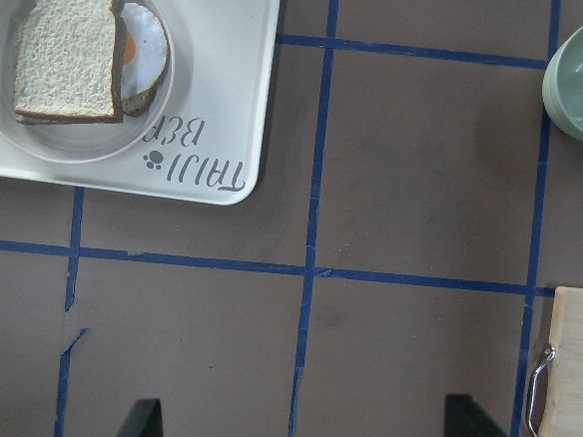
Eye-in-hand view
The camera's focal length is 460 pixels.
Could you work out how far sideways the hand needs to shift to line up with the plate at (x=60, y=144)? 22.5 centimeters to the left
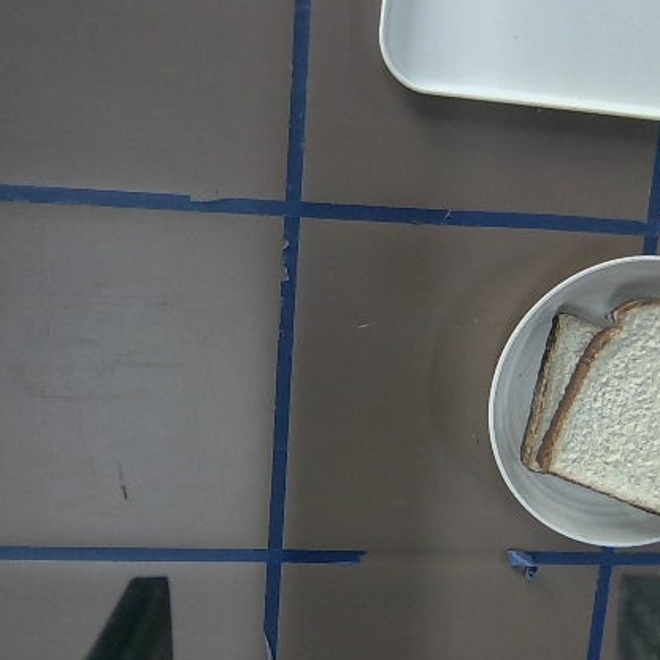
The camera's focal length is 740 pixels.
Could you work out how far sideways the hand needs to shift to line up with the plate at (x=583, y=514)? 16.1 centimeters to the right
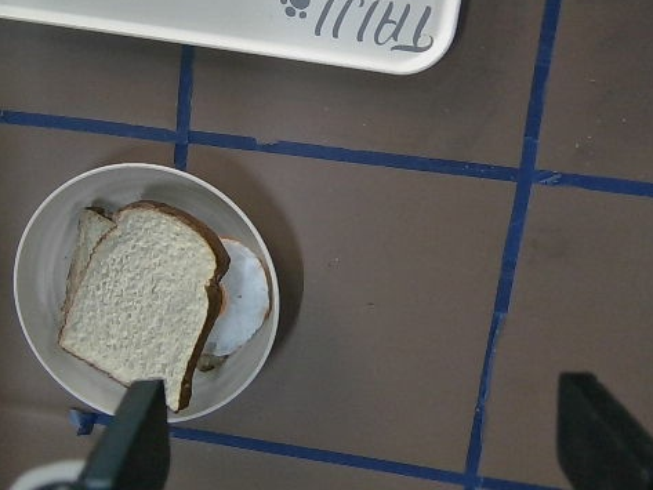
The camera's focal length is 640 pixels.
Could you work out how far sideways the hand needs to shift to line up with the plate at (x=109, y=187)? 16.0 centimeters to the left
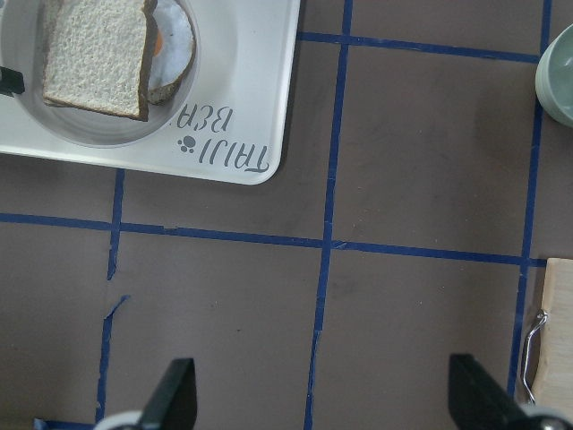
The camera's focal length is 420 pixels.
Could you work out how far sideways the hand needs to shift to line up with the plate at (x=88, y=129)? 23.8 centimeters to the left
